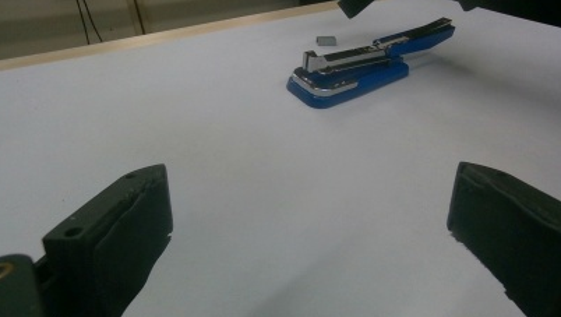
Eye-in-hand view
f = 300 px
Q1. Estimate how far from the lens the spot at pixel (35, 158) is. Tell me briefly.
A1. It's 8.7 in away.

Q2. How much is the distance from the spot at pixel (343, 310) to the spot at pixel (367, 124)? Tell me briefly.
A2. Roughly 6.3 in.

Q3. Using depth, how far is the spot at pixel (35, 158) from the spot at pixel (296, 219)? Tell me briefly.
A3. Somewhere around 7.8 in.

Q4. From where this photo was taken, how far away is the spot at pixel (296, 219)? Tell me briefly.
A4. The camera is 7.4 in from the spot at pixel (296, 219).

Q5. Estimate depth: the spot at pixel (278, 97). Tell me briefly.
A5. About 11.5 in from the camera.

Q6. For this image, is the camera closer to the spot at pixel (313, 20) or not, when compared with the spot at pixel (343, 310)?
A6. No

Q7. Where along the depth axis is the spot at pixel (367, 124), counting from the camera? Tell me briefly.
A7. Around 10.3 in.

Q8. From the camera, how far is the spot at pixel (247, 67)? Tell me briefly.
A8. 13.2 in or so.

